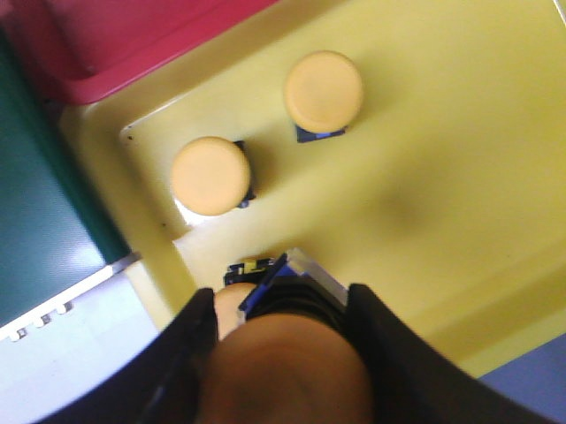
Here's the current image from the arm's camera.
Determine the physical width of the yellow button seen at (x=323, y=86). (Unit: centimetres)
3.6 cm

